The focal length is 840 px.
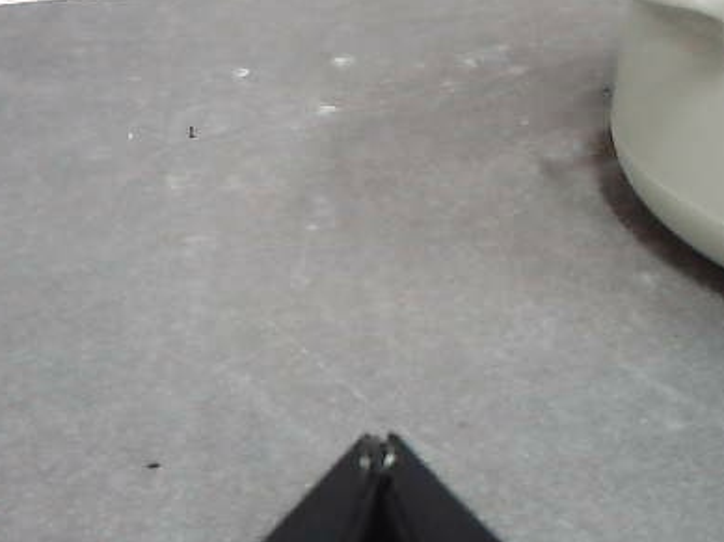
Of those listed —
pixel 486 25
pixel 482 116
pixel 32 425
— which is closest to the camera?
pixel 32 425

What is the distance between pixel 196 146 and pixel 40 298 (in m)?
0.139

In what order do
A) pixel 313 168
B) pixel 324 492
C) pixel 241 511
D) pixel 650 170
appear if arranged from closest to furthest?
pixel 324 492 → pixel 241 511 → pixel 650 170 → pixel 313 168

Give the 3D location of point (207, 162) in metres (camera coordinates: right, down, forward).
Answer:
(-0.079, -0.055, 0.435)

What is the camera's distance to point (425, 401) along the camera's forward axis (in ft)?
0.932

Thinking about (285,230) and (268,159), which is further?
(268,159)

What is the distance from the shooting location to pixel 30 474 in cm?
26.8

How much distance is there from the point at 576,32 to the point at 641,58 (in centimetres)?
25.2

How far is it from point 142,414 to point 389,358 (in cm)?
8.8

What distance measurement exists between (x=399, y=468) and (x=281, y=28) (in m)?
0.525

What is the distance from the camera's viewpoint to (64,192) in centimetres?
41.7

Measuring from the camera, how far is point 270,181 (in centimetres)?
41.5

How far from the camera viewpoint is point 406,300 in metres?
0.330

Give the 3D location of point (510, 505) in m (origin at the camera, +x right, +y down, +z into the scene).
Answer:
(0.044, 0.069, 0.247)

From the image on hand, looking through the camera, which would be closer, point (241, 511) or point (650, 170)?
point (241, 511)

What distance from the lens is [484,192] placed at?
394 mm

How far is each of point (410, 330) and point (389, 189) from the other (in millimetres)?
108

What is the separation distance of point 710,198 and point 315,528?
0.244m

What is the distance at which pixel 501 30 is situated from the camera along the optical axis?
568 millimetres

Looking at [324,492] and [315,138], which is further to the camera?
[315,138]

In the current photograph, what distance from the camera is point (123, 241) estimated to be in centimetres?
37.8

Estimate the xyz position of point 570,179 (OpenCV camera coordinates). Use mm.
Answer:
(99, -43, 399)

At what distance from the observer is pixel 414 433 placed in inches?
10.72
